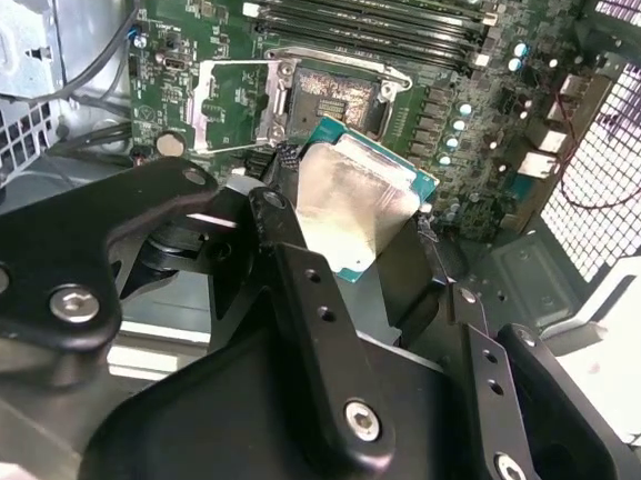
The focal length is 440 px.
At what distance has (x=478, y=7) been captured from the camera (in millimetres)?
271

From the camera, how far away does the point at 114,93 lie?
1.067ft

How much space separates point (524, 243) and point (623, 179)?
84mm

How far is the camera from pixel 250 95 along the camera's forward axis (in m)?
0.31

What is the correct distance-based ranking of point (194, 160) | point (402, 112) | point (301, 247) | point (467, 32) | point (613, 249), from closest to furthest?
point (301, 247)
point (613, 249)
point (467, 32)
point (402, 112)
point (194, 160)

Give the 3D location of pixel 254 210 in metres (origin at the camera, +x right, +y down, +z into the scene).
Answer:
(-0.016, -0.007, 0.106)

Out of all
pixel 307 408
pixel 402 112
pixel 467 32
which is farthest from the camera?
pixel 402 112

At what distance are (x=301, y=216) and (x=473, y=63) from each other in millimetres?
195

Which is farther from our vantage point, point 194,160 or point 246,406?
point 194,160

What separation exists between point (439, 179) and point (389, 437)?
1.001 feet

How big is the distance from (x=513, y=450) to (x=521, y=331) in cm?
4.7

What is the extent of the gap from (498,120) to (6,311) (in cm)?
32.5

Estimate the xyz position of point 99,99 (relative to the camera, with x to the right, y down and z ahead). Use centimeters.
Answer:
(-16.7, -10.6, 32.8)

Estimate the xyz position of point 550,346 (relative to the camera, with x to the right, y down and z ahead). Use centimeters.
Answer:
(13.3, 6.2, 25.6)

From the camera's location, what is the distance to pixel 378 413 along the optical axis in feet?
0.21

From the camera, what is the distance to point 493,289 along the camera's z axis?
315mm

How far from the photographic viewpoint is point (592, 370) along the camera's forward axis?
25.6 centimetres

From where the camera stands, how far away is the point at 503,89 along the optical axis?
30.2 centimetres

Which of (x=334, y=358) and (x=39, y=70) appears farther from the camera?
(x=39, y=70)

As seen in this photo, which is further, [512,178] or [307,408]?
[512,178]

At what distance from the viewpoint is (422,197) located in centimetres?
14.6

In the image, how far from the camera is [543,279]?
286 mm

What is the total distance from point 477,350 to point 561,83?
26.3cm
